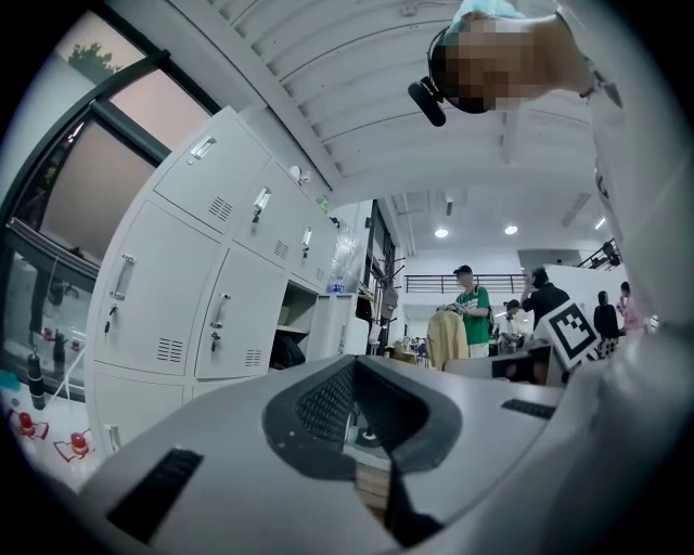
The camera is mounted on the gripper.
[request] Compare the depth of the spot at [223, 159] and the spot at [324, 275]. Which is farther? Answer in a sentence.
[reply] Of the spot at [223, 159] and the spot at [324, 275], the more remote from the camera is the spot at [324, 275].
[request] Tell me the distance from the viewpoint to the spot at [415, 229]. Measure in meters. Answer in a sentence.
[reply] The spot at [415, 229] appears at a camera distance of 5.61 m.
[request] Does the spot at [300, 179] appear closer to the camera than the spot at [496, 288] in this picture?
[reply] yes
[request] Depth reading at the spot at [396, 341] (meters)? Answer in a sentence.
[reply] In this image, the depth of the spot at [396, 341] is roughly 4.85 m.
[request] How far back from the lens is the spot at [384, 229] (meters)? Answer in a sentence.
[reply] The distance between the lens and the spot at [384, 229] is 5.46 m.
